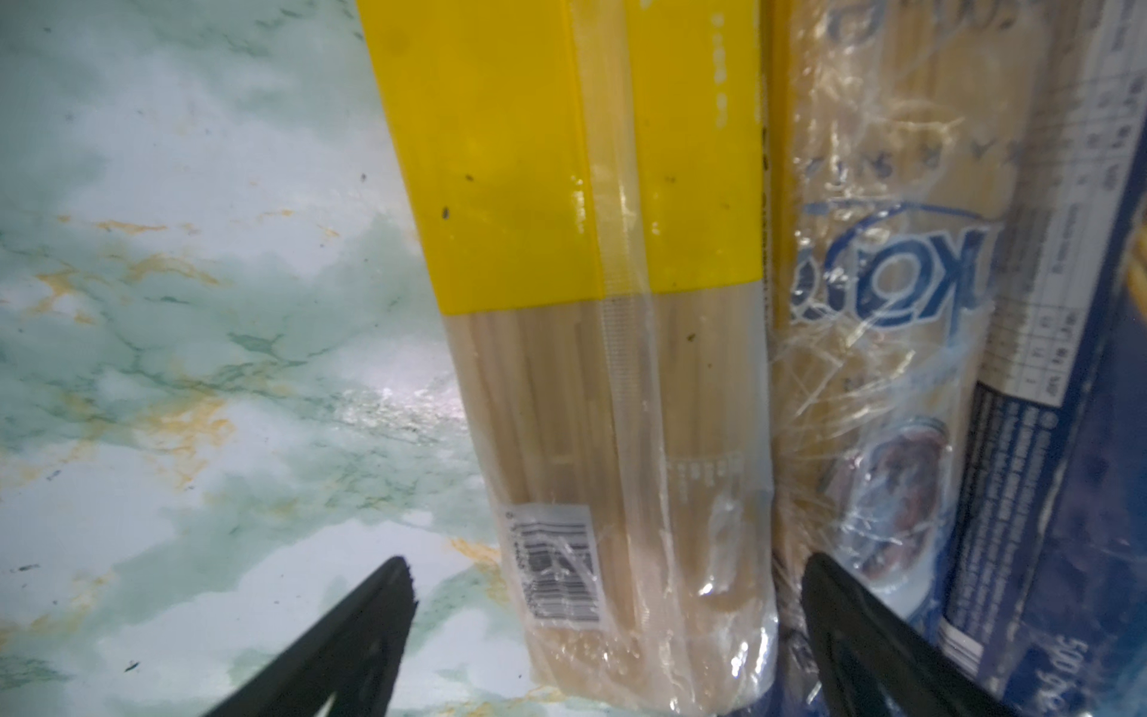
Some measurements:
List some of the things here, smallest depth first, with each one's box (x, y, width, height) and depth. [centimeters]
1. clear plastic pasta package: [360, 0, 417, 715], 7.2 cm
2. clear plastic pasta package: [768, 0, 283, 714], 7.2 cm

